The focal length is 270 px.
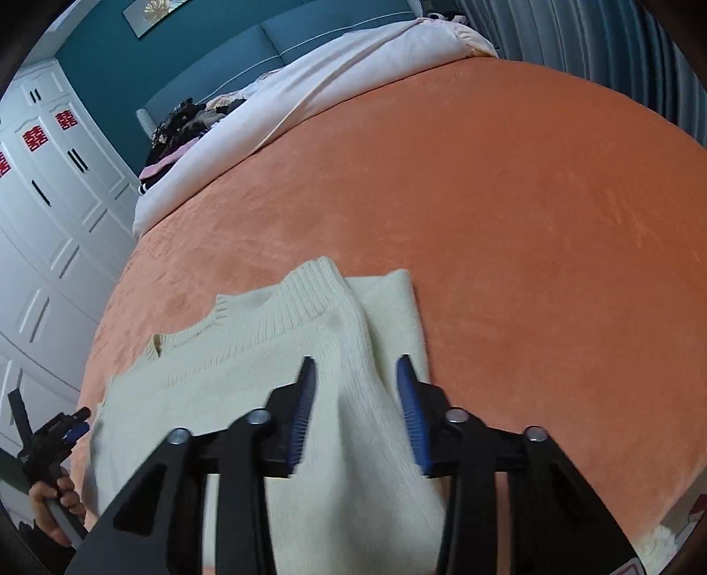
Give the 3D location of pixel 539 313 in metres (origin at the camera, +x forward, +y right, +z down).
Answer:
(0.172, 0.139, 0.012)

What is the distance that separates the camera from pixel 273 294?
0.28 meters

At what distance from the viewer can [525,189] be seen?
0.25 m

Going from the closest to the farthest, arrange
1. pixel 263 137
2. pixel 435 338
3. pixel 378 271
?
pixel 435 338
pixel 378 271
pixel 263 137

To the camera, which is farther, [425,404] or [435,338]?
[435,338]

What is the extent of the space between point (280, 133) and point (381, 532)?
994 mm

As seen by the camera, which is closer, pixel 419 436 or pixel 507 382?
pixel 419 436

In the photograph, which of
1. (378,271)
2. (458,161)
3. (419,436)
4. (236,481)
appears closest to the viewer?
(236,481)

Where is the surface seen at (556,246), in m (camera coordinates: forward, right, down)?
(0.194, 0.181, -0.046)

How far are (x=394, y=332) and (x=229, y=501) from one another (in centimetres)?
16.1

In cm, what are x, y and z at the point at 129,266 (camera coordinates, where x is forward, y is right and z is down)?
(71.3, -78.6, -11.1)

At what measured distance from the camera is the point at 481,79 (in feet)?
1.81

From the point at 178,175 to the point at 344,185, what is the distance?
2.492 feet

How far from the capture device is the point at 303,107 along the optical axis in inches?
29.81

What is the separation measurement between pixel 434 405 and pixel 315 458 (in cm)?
10.8

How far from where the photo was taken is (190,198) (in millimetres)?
823

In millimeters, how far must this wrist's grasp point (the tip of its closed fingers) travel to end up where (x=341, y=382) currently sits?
56

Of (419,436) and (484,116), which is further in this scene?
(484,116)

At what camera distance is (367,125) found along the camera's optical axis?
0.52m

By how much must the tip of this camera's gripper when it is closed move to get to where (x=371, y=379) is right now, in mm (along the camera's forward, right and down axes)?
(43, 10, 16)

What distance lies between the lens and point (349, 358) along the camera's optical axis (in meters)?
0.19

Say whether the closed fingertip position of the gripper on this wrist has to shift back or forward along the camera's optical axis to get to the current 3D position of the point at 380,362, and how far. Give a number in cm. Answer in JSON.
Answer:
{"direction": "forward", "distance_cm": 5.4}

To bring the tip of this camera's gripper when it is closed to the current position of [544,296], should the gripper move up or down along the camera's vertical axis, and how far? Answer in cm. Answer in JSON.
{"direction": "up", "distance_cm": 3.7}

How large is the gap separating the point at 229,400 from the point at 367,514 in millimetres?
159

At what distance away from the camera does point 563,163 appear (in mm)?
247

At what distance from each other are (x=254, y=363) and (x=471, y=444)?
0.682 ft

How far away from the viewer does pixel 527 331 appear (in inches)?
6.66
